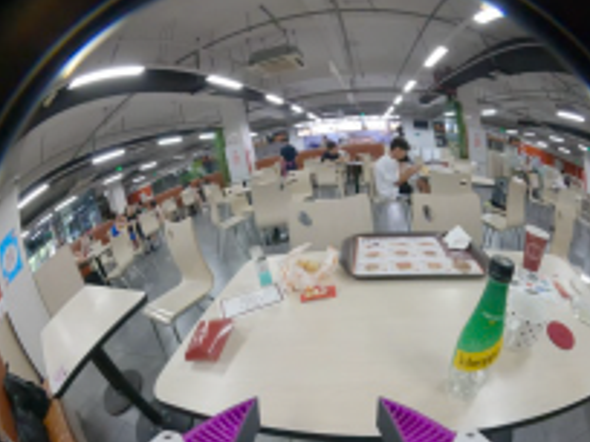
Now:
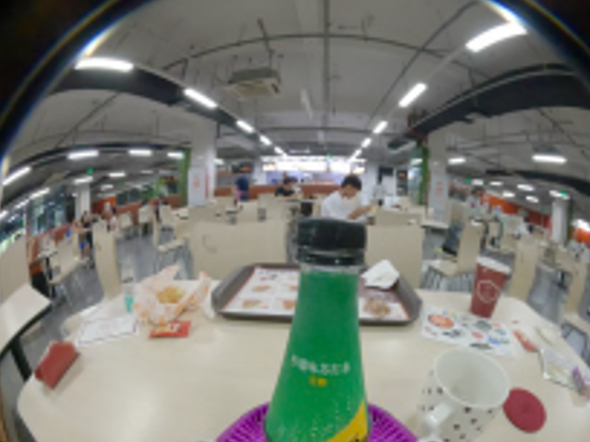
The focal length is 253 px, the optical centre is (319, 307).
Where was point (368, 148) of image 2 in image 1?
[400, 105]
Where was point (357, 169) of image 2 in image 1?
[392, 124]
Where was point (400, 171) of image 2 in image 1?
[436, 123]
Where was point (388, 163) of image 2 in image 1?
[422, 116]
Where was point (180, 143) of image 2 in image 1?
[210, 124]
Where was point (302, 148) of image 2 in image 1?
[334, 111]
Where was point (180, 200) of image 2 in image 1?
[223, 177]
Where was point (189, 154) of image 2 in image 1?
[222, 133]
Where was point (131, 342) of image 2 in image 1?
[284, 308]
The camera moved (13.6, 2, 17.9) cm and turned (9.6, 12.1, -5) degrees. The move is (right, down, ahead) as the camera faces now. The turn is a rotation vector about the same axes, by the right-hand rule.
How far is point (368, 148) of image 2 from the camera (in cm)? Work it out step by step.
Same point in image 1: (400, 105)
Lens distortion: too large to triangulate
Depth by eye ≈ 654.0 cm
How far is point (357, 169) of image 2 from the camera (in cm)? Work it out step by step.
Same point in image 1: (392, 124)
Lens distortion: too large to triangulate
Depth by eye ≈ 687.5 cm
